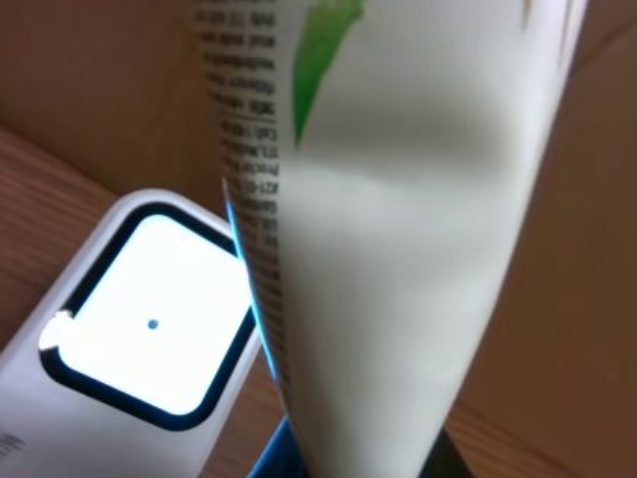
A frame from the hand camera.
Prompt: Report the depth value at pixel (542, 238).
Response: 27.0 centimeters

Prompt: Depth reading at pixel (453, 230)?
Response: 6.0 centimeters

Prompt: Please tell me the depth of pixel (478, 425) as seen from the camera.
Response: 38.0 centimeters

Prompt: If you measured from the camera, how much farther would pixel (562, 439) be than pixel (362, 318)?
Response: 33.8 centimeters

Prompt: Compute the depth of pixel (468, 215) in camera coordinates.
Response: 6.0 centimeters

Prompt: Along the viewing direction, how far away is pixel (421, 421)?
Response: 6.5 centimeters

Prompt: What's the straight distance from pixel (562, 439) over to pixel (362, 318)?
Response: 42.5 centimeters

